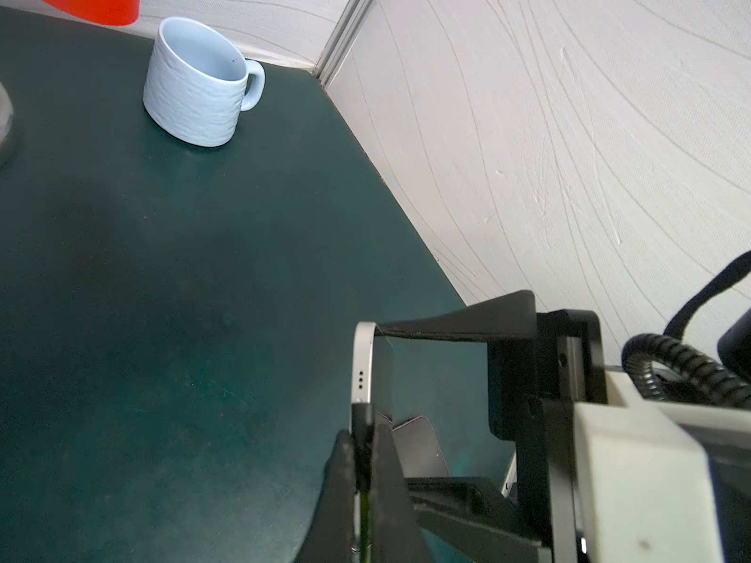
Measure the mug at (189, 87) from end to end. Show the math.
Physical size: about 12.2 cm
Opposite edges: (161, 127), (226, 39)
Apparent size = sqrt((226 - 161)^2 + (127 - 39)^2) = 109 px
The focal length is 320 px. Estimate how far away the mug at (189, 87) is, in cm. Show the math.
Depth = focal length * physical size / apparent size = 320 * 12.2 / 109 = 35.8 cm
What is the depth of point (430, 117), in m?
0.58
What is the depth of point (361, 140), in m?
0.69
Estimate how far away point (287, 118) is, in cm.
51.4
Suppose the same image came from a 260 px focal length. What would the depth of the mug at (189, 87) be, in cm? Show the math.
Depth = focal length * physical size / apparent size = 260 * 12.2 / 109 = 29.1 cm
